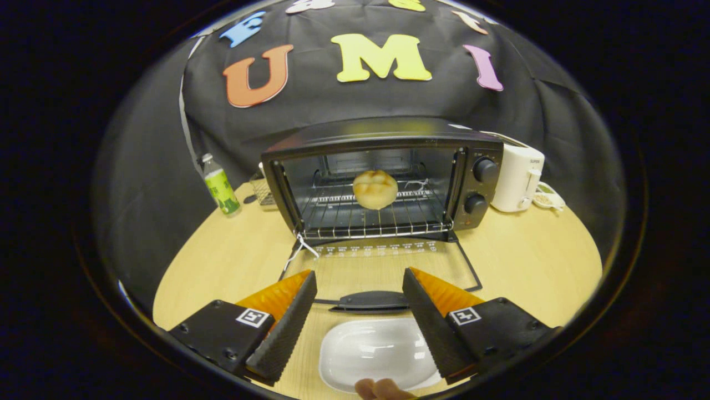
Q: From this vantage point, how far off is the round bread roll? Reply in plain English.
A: Around 246mm.
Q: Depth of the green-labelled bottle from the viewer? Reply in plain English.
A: Close to 356mm.
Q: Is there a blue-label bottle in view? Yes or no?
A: no
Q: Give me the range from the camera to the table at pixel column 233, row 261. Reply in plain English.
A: It's about 273mm away.
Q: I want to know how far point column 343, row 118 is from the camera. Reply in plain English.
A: It's 515mm away.
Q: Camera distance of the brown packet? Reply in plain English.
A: I can't spot any brown packet.
